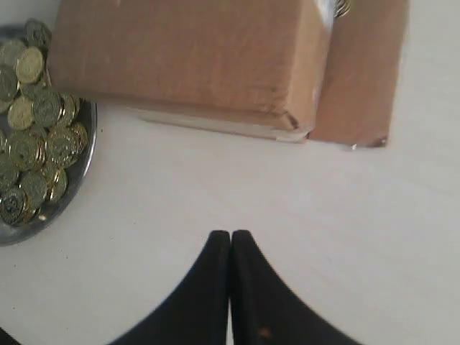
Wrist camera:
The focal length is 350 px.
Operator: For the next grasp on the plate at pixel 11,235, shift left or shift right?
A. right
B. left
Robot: B. left
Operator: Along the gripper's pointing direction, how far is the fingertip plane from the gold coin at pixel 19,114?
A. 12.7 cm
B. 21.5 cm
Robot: B. 21.5 cm
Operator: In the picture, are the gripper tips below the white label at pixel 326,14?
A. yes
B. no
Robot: A. yes
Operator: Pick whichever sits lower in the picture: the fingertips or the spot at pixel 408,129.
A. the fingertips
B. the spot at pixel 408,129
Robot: A. the fingertips
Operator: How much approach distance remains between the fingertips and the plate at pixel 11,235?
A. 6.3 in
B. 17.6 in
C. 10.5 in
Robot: A. 6.3 in
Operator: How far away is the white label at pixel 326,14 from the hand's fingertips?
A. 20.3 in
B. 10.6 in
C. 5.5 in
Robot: C. 5.5 in
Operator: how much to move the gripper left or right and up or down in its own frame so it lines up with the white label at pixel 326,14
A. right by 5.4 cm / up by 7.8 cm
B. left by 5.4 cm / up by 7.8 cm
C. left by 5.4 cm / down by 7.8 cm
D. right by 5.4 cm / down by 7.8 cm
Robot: A. right by 5.4 cm / up by 7.8 cm
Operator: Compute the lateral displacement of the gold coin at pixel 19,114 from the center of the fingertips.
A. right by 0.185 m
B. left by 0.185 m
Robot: B. left by 0.185 m
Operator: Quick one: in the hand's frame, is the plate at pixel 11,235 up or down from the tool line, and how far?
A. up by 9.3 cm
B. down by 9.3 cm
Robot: B. down by 9.3 cm
